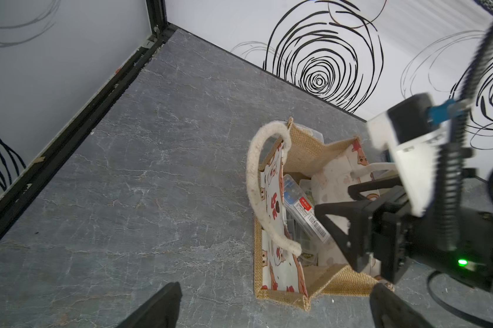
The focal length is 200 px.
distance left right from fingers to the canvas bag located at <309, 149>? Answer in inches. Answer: right by 2.1
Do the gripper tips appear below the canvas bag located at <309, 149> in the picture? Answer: yes
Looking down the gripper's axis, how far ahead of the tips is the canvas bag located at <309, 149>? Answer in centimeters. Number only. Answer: 22.4
